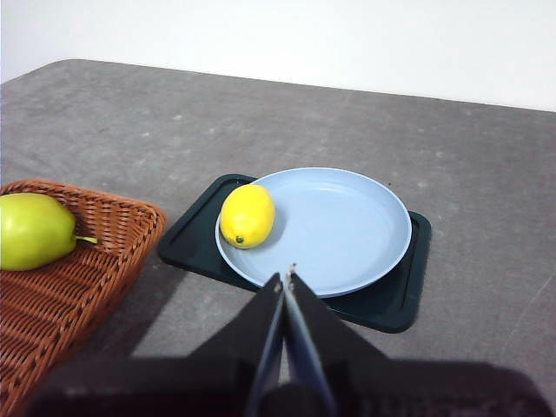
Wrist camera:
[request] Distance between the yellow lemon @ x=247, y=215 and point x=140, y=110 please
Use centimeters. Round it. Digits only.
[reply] 43
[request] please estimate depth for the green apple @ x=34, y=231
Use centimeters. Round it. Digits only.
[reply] 35
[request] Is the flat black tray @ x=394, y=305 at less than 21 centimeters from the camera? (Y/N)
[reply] N.
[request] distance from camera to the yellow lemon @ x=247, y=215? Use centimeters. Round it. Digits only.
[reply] 38
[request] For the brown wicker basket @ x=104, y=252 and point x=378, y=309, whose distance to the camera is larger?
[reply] brown wicker basket @ x=104, y=252
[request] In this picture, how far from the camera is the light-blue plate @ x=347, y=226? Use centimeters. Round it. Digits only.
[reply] 42
